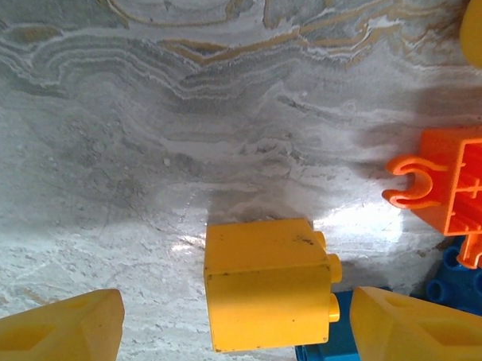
Between the red-orange clip brick seen at (x=442, y=188) and the small yellow-orange plastic brick seen at (x=266, y=282), the one farther from the gripper's fingertips is the red-orange clip brick.
Horizontal direction the blue studded brick seen at (x=458, y=284) must be moved in the image to align with the gripper: left.
The way the red-orange clip brick seen at (x=442, y=188) must go, vertically in the frame, to land at the blue studded brick seen at (x=458, y=284) is down.
